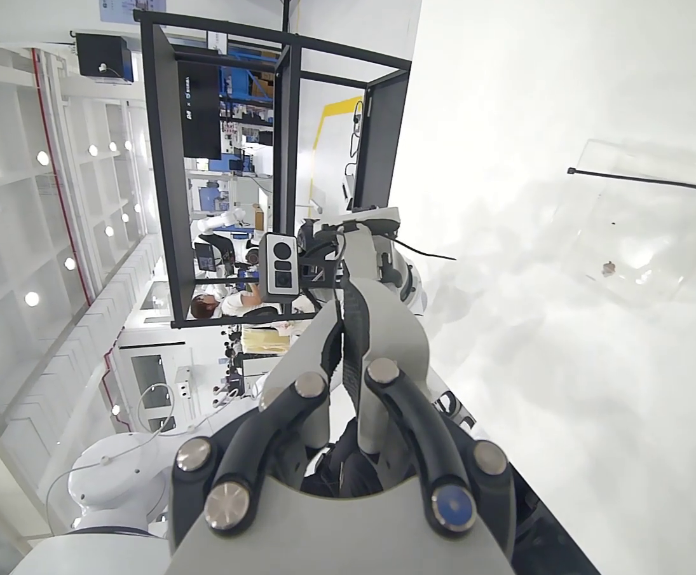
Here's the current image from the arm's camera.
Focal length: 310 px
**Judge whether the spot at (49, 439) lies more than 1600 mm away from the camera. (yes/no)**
Yes.

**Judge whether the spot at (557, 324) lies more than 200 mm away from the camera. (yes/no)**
Yes.

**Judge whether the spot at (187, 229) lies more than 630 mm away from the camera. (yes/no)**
Yes.

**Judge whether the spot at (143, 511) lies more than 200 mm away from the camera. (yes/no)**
Yes.

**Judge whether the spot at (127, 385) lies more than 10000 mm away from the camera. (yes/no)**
No.

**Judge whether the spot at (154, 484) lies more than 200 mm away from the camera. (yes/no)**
Yes.

